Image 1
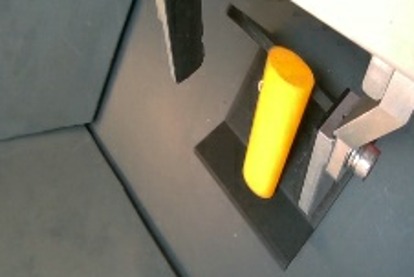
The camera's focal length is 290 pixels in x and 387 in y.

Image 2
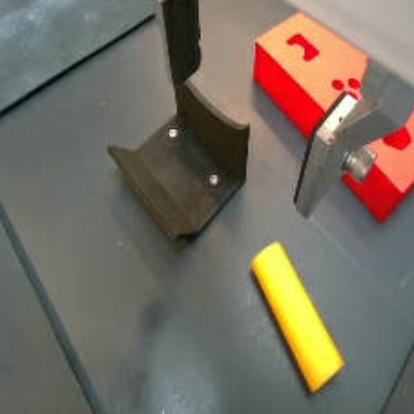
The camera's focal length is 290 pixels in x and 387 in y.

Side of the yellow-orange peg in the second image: right.
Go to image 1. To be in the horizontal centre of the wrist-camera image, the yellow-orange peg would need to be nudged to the left.
